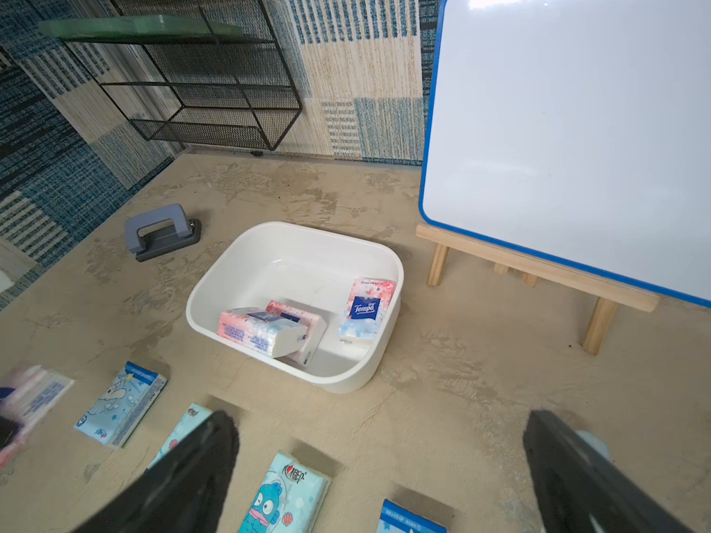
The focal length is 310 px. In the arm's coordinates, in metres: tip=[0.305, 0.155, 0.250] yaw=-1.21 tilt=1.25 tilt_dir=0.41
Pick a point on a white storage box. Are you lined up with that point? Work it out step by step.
White storage box: pixel (297, 266)
Where the gripper would land if lowered vertically: (423, 529)
Gap right in the image ~ -0.160 m
Gap up in the image ~ 0.283 m
Image right, in the arm's axes = (cos(yaw), sin(yaw)) = (cos(-1.21), sin(-1.21)) = (0.353, -0.936)
Image up, in the arm's axes = (-sin(yaw), cos(yaw)) = (0.936, 0.353)
Move = gap right * image right + gap up * image up = -0.160 * (0.353, -0.936) + 0.283 * (0.936, 0.353) = (0.208, 0.250) m
New position = tip + move = (0.305, 0.155) + (0.208, 0.250) = (0.513, 0.405) m
Distance to move = sqrt(0.208**2 + 0.250**2) = 0.325 m
Lined up (within 0.02 m)? 0.325 >= 0.02, so no
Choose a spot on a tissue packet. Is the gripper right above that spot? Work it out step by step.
Tissue packet: pixel (109, 420)
Where the gripper would land if lowered vertically: (423, 529)
Gap right in the image ~ -0.328 m
Gap up in the image ~ 0.083 m
Image right, in the arm's axes = (cos(yaw), sin(yaw)) = (cos(-1.21), sin(-1.21)) = (0.353, -0.936)
Image up, in the arm's axes = (-sin(yaw), cos(yaw)) = (0.936, 0.353)
Move = gap right * image right + gap up * image up = -0.328 * (0.353, -0.936) + 0.083 * (0.936, 0.353) = (-0.038, 0.336) m
New position = tip + move = (0.305, 0.155) + (-0.038, 0.336) = (0.267, 0.491) m
Distance to move = sqrt((-0.038)**2 + 0.336**2) = 0.338 m
Lined up (within 0.02 m)? 0.338 >= 0.02, so no
